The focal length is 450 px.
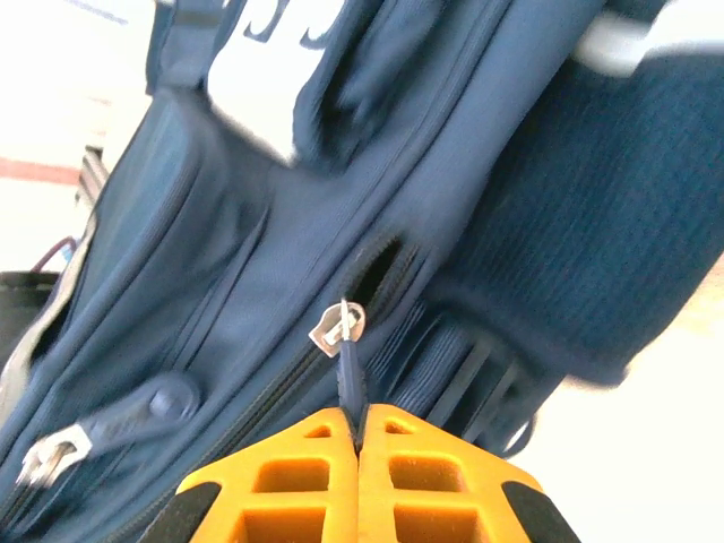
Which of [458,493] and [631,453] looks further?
[631,453]

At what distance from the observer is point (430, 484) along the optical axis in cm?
7.3

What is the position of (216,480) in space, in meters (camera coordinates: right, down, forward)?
(-0.020, 0.030, 0.063)

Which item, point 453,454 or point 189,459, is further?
point 189,459

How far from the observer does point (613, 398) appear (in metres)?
0.166

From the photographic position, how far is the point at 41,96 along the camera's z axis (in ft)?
1.831

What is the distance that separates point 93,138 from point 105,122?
0.029 metres

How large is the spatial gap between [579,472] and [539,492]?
13.8 cm

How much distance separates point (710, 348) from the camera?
146 mm

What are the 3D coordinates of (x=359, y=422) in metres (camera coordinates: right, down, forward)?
(0.000, 0.029, 0.083)

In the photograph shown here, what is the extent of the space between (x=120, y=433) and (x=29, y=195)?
643 mm

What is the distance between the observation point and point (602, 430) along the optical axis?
6.65 inches

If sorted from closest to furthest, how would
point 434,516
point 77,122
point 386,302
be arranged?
point 434,516 < point 386,302 < point 77,122

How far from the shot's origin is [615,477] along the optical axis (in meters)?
0.166

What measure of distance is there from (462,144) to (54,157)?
67.8 cm

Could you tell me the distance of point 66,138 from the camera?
60.2 cm

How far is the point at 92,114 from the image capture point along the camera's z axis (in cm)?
60.4

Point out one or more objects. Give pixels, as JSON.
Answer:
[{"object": "metal slider", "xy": [333, 328]}, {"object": "student bag", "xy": [215, 272]}]
